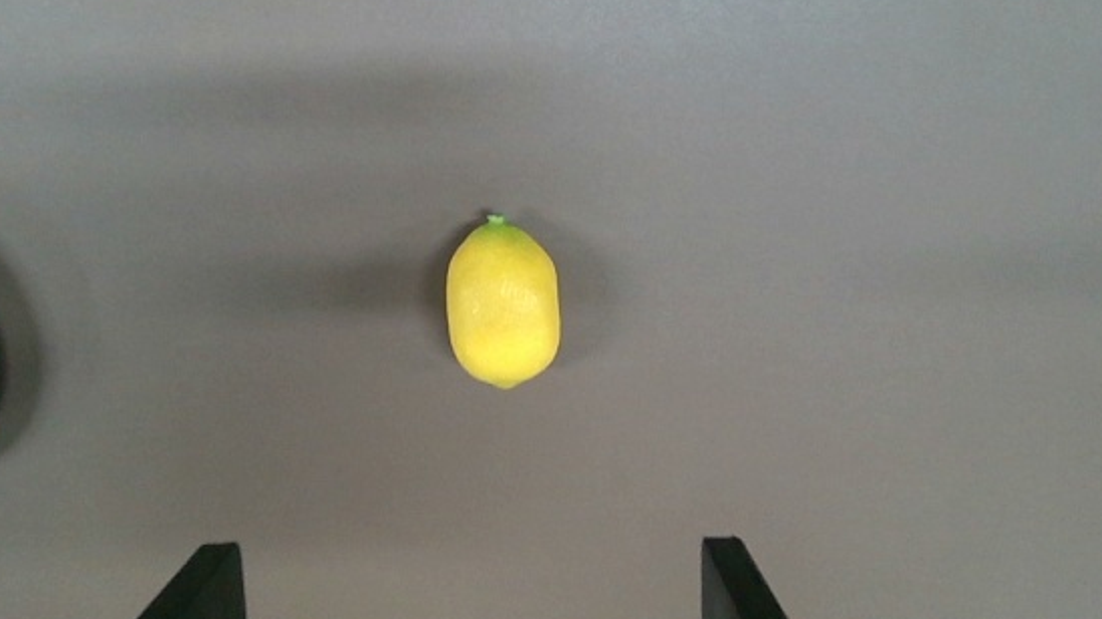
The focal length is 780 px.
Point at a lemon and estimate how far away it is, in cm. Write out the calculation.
Position in the image: (501, 282)
Edge pixels: (495, 215), (508, 385)
Span in the image = √((508 - 495)² + (385 - 215)²) = 170 px
Real span ≈ 9.0 cm
Distance = focal length · real span / span in the image = 780 · 9.0 / 170 = 41.3 cm
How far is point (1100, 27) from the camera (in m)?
0.40
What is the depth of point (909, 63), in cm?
40.3
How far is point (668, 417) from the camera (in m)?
0.47
